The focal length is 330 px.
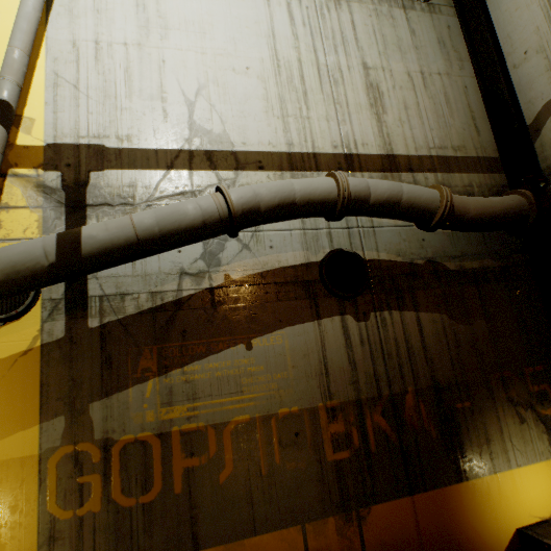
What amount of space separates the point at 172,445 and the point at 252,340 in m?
1.67

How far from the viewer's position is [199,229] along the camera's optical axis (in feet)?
12.3

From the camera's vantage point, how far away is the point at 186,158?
520 cm

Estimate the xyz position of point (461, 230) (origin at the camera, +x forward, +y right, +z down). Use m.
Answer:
(4.90, 2.68, -0.63)

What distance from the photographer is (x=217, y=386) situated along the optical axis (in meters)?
4.41

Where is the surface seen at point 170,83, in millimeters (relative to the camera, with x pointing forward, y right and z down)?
(5488, -1715, -3092)

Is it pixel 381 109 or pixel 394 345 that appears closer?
pixel 394 345

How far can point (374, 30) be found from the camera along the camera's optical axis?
695cm

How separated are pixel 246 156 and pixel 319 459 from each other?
467cm

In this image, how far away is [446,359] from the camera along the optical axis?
5353 millimetres

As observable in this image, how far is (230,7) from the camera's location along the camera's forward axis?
20.4 ft

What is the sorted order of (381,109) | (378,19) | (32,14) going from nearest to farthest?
(32,14) → (381,109) → (378,19)

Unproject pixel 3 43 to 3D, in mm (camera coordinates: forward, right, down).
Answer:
(4988, -4039, -3431)

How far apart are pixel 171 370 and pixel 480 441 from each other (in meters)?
4.79

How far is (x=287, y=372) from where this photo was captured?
4690mm

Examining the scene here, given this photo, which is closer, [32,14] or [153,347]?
[153,347]

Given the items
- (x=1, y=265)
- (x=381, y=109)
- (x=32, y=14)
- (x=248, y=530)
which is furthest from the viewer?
(x=381, y=109)

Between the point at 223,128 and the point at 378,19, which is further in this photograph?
the point at 378,19

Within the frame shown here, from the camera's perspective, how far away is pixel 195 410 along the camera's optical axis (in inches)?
168

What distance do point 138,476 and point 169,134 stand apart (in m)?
4.81

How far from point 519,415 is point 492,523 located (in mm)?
1677

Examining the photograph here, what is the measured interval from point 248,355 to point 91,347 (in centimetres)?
204

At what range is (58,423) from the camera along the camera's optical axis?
387 cm
